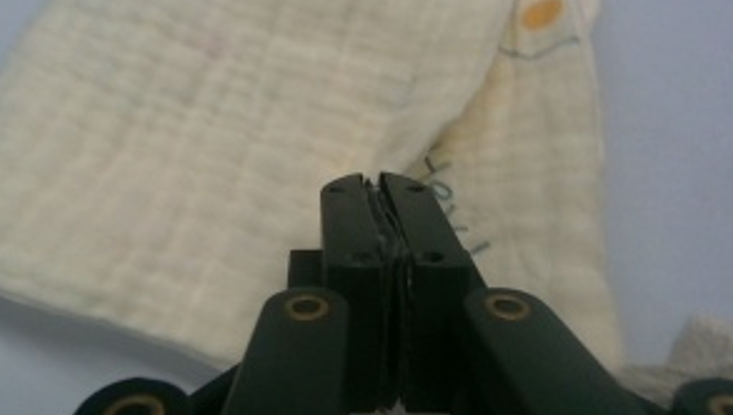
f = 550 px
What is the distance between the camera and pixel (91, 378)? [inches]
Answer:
4.5
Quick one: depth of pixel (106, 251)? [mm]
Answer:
120
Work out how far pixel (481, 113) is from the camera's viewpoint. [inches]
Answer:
5.3
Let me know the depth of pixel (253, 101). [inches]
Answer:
6.1
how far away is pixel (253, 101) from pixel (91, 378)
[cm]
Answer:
8.3
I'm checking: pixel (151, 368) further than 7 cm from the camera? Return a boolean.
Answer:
true
